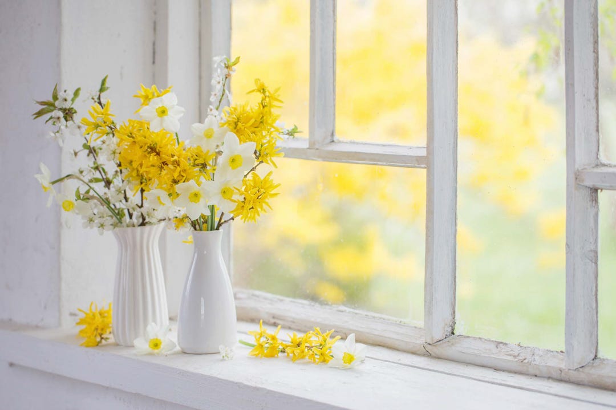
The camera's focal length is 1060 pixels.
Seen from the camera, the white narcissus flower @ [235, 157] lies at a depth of one hundred fifty-four centimetres.
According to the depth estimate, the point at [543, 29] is one hundred fifty-five centimetres from the camera.
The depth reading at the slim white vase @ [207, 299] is one hundred sixty-three centimetres.
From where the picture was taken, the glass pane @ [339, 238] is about one hundred seventy-seven centimetres away.
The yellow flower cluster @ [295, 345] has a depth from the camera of one hundred sixty-three centimetres.
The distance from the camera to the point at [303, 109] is one hundred eighty centimetres.
